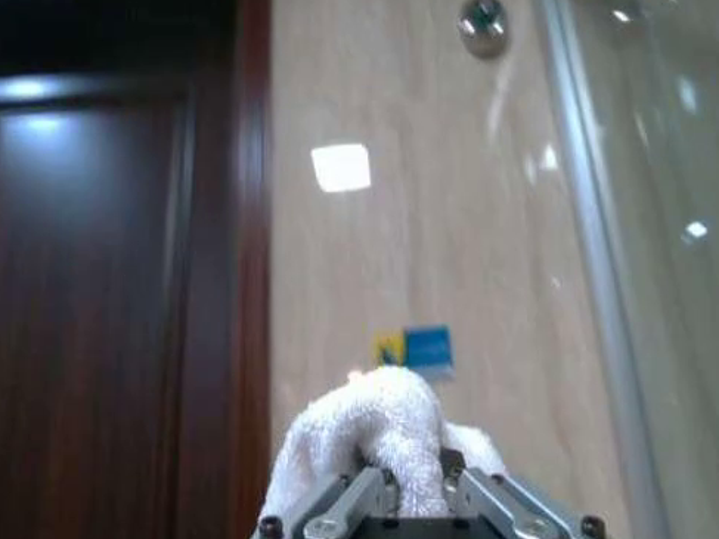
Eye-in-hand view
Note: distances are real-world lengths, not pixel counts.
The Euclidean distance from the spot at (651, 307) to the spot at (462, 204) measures 12.4 in.
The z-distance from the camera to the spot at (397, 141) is 34.0 in.
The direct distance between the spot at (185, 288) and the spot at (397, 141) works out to 17.6 in.
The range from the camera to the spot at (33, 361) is 35.7 in.
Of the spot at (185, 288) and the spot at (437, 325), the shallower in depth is the spot at (437, 325).
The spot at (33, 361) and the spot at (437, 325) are 29.0 in apart.
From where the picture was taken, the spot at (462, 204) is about 32.2 in away.
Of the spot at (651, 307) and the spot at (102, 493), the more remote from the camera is the spot at (102, 493).
